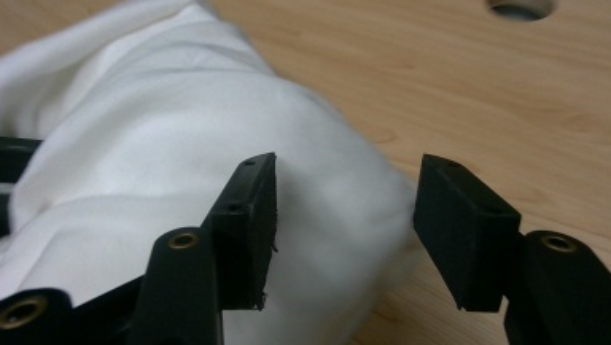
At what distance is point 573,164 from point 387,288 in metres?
0.124

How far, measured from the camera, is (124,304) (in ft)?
0.208

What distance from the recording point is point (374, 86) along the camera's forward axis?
0.237 metres

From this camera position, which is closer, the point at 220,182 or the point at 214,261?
the point at 214,261

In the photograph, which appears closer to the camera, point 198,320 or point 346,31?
point 198,320

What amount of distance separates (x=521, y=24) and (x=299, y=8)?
0.177 meters

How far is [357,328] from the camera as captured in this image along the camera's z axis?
0.505 feet

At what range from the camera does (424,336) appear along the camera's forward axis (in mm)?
150

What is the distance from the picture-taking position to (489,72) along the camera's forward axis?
229 mm

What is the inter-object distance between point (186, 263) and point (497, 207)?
0.206 ft

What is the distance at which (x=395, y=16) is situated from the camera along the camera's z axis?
0.907ft

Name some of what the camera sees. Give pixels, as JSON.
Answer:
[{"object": "cloth", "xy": [319, 207]}]

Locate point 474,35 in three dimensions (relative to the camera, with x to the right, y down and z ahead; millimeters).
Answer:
(125, -101, 250)

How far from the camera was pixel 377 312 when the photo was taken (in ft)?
0.520

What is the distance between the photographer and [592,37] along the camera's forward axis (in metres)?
0.232

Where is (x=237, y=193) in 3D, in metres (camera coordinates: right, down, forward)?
(-0.015, 0.005, 0.079)

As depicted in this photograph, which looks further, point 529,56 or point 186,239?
point 529,56
